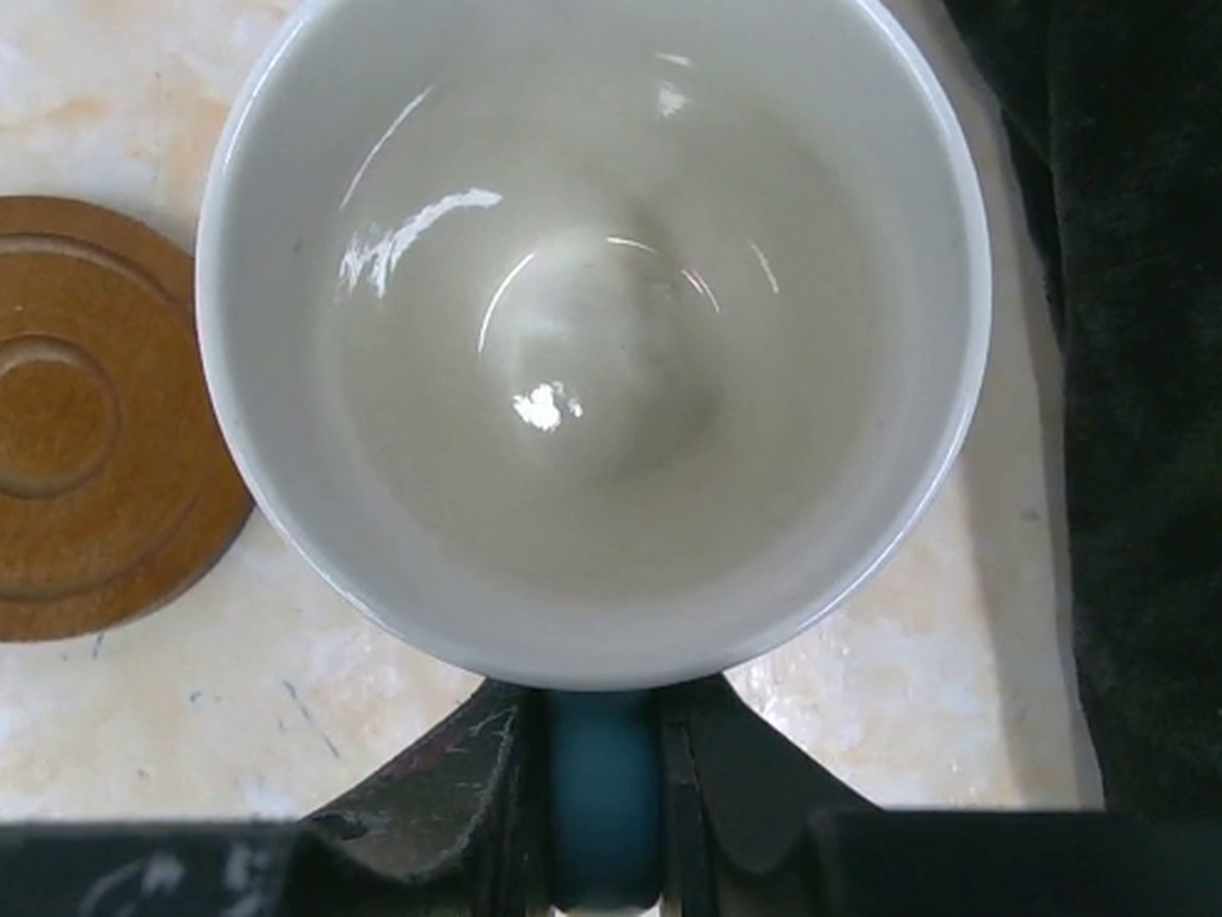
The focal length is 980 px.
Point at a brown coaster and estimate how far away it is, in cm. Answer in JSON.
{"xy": [33, 420], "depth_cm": 23.8}
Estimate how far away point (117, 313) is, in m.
0.237
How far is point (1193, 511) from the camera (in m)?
0.204
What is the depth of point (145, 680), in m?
0.245
